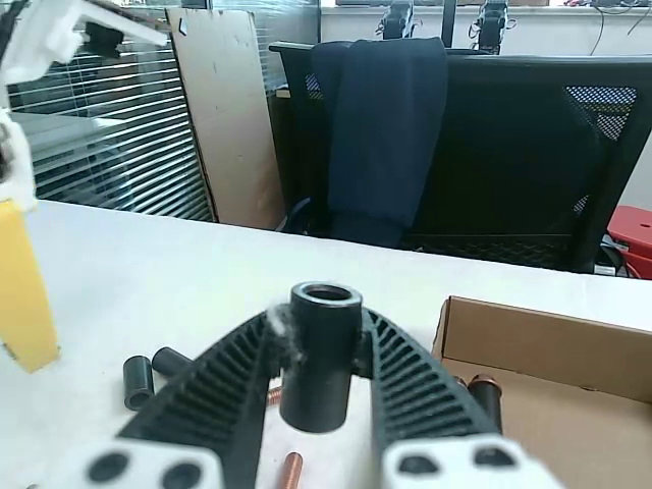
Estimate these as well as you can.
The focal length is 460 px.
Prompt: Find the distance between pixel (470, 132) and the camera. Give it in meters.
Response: Estimated at 0.515 m.

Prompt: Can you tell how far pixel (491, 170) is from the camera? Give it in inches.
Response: Around 21.9 in.

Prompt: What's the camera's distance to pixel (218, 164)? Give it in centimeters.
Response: The depth is 121.7 cm.

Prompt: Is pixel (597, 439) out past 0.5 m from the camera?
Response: no

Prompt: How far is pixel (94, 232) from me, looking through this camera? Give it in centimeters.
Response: Estimated at 50.9 cm.

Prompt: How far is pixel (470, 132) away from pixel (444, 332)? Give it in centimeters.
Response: I'd say 29.0 cm.

